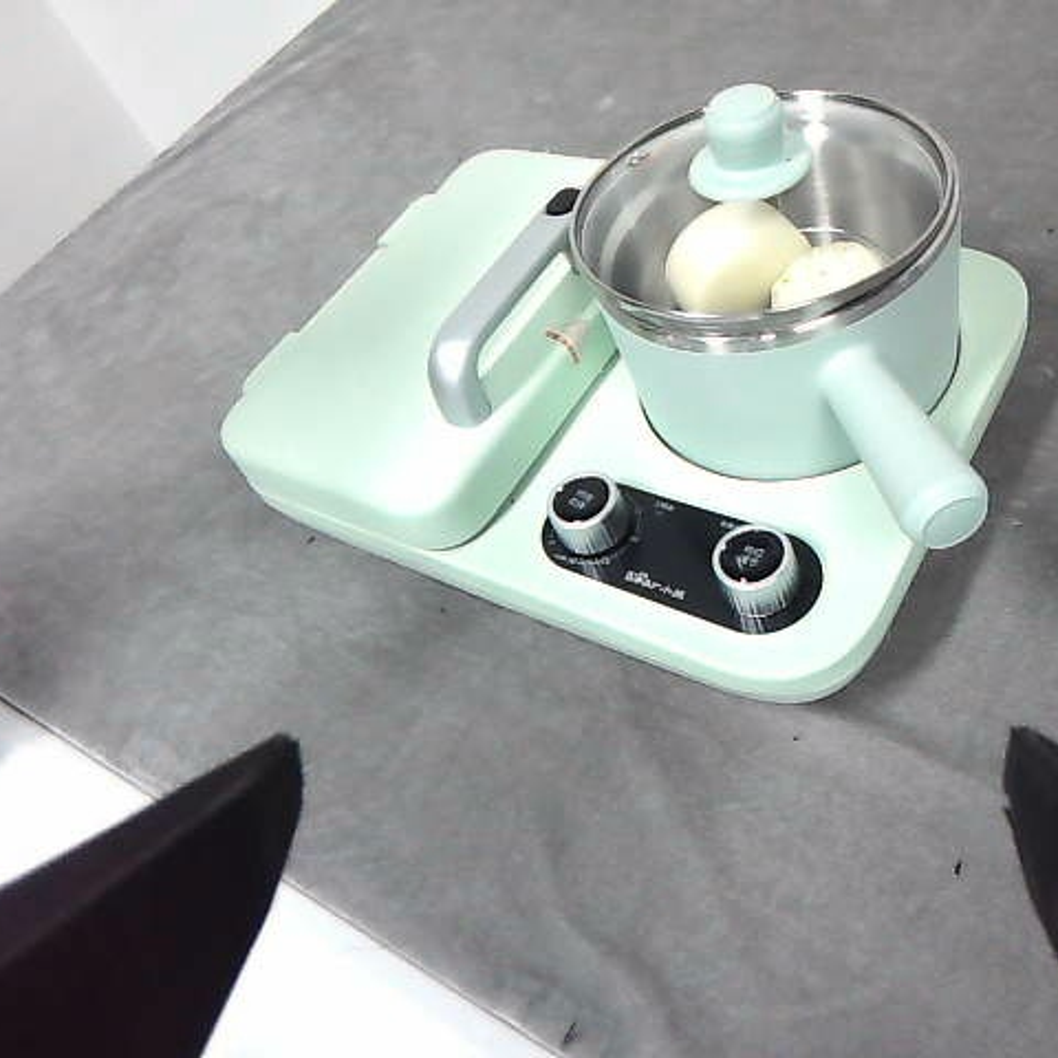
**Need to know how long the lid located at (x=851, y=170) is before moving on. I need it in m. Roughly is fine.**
Approx. 0.15 m

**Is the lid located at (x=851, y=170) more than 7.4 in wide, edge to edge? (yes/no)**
No

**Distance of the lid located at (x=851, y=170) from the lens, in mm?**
Approx. 436 mm

